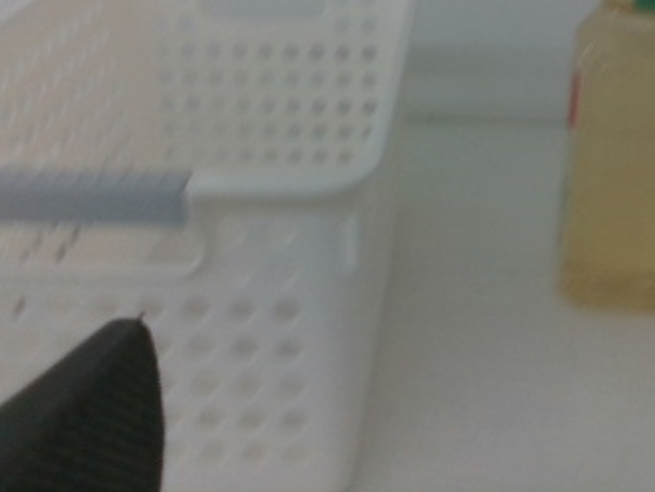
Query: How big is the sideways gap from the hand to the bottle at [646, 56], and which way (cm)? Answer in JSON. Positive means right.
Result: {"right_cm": 9.9}
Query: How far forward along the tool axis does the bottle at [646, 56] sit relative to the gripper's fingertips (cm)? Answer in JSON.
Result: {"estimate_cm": 27.0}
